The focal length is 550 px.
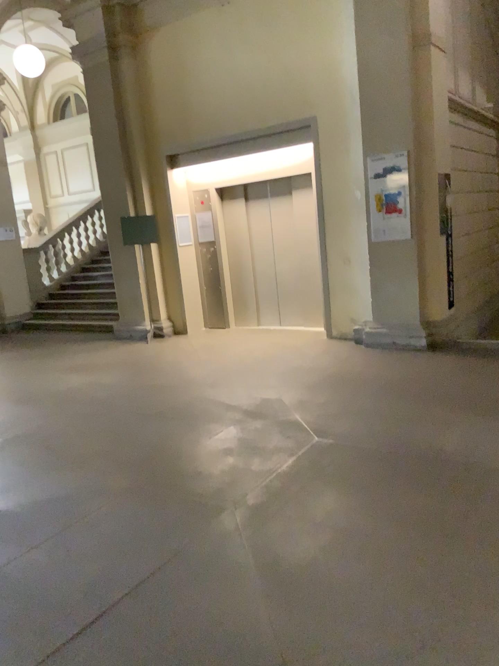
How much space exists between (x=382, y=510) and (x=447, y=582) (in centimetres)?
61

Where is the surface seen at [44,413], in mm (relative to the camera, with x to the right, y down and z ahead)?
(-1829, 787, 4961)

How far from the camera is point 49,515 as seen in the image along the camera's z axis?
3.14 m

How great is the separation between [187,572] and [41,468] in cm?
179

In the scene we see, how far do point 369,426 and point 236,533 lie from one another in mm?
1552

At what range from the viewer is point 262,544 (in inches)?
104

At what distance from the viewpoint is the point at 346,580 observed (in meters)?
2.31

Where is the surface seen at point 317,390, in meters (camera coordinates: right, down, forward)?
(0.61, 0.57, 4.89)

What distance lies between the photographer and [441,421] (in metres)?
3.90

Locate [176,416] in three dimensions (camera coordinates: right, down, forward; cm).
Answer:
(-59, 75, 458)

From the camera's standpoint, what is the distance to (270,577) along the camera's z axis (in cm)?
238

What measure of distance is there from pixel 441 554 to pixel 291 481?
1.02 metres

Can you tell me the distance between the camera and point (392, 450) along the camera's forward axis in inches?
139

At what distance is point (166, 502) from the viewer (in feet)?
10.3

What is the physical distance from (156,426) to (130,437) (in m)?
0.24

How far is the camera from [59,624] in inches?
87.0

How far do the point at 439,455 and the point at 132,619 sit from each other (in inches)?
80.6

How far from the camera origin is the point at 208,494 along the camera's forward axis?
319cm
